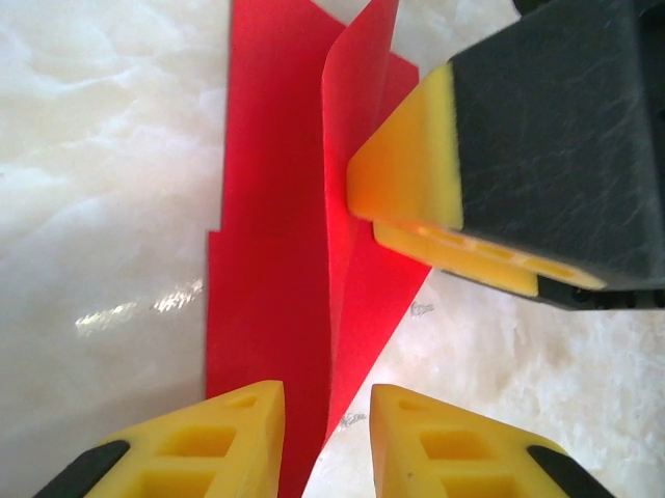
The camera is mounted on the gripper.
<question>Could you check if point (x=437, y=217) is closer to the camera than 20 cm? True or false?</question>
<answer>True.</answer>
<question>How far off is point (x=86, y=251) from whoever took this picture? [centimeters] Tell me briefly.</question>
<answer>9.6 cm or so.</answer>
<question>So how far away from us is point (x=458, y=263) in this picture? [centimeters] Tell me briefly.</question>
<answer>13.6 cm.</answer>
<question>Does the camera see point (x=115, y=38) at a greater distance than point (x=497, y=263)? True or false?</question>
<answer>False.</answer>
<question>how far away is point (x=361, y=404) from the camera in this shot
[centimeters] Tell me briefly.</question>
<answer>About 13.8 cm.</answer>
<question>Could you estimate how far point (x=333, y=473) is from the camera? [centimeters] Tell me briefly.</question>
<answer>Somewhere near 12.6 cm.</answer>
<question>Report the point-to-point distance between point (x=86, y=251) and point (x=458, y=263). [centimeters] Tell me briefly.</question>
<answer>~10.9 cm</answer>
